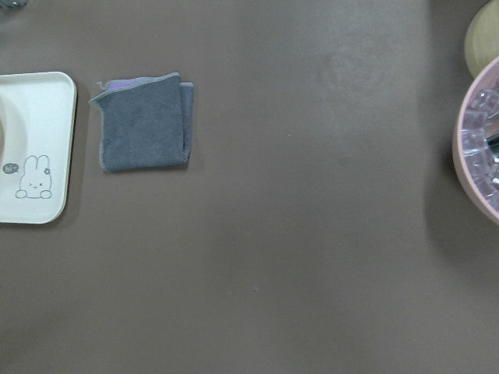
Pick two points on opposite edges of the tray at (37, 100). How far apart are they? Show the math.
True size: about 22.5 cm
Edges: (38, 72), (38, 223)
Size in the image = 223 - 72 = 151 px
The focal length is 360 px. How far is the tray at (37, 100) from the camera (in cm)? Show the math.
Distance = focal length * true size / size in the image = 360 * 22.5 / 151 = 53.6 cm
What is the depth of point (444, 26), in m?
0.44
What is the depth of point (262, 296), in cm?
43.4
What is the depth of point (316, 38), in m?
0.47
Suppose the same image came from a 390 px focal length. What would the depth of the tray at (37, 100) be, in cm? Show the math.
Distance = focal length * true size / size in the image = 390 * 22.5 / 151 = 58.1 cm
